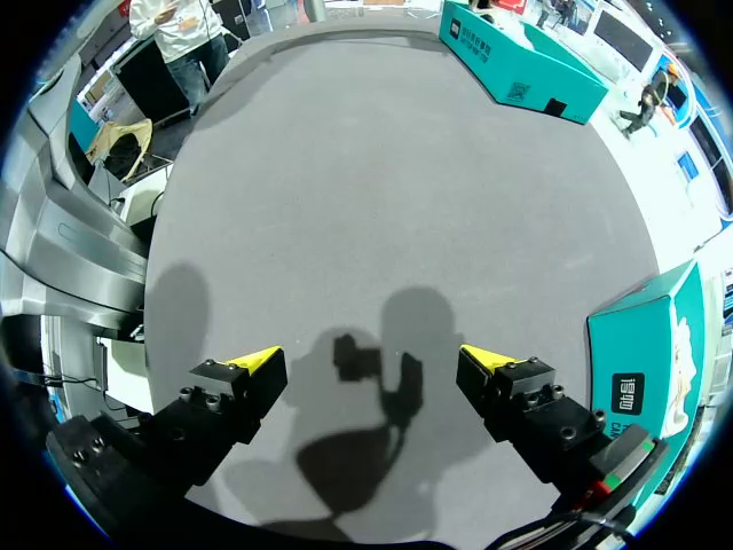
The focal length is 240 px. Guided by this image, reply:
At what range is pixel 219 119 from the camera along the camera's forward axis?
0.342m

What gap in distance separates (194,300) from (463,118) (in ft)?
1.546

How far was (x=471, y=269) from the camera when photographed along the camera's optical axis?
24.9 centimetres

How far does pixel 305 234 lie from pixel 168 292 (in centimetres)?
21.4

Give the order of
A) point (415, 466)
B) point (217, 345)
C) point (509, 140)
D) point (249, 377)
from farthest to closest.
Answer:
point (509, 140) > point (217, 345) > point (415, 466) > point (249, 377)

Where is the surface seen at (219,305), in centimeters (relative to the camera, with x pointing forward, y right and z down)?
(24.0, -17.7, 4.9)

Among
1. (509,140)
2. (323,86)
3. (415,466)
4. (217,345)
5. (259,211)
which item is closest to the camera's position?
(415,466)

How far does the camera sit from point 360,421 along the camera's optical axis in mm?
204

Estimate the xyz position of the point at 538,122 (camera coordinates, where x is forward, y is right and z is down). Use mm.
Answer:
(332, 328, -278)

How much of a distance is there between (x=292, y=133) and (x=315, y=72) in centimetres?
20.4

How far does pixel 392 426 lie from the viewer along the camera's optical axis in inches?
7.92

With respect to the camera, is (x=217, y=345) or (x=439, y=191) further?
(x=439, y=191)

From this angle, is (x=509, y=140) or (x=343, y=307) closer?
(x=343, y=307)

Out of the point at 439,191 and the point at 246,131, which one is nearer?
the point at 439,191

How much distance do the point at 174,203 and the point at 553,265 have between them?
0.558m

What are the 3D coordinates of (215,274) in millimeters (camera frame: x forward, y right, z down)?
(251, -189, 13)

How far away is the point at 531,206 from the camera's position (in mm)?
272

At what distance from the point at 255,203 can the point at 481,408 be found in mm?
309

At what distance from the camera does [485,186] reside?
0.924ft

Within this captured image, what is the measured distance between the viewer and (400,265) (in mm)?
252

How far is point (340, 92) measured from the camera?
1.141 feet

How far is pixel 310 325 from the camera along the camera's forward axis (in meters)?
0.234

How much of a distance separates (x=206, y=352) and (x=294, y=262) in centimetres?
15.5
